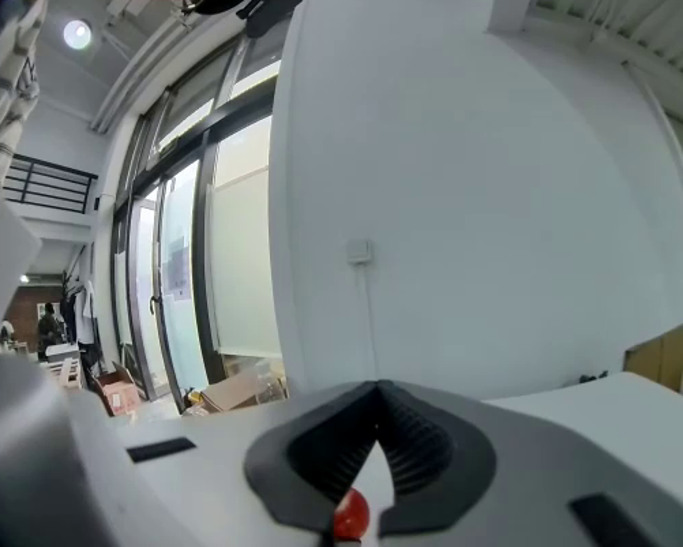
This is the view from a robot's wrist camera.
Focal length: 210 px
Which is at a greater distance from the camera, the spot at column 209, row 160 or the spot at column 266, row 194? Tell me briefly.
Answer:
The spot at column 209, row 160 is deeper.
Work out how far the spot at column 355, row 146 is from the camera's viewpoint. Tell me briefly.
Answer:
It's roughly 0.74 meters from the lens.
Is the spot at column 404, row 157 more remote from the camera than the spot at column 233, row 111?
Answer:
no
Compute the depth of the spot at column 203, row 359 in camera coordinates. Tell me briefly.
Answer:
Close to 1.39 meters.
So how far away from us is the spot at column 229, row 206 in this picture? Tell me briefly.
Answer:
Roughly 1.40 meters.
How far is the spot at column 266, row 194 away from the spot at column 229, row 206? Tell me briefly.
Answer:
0.35 meters
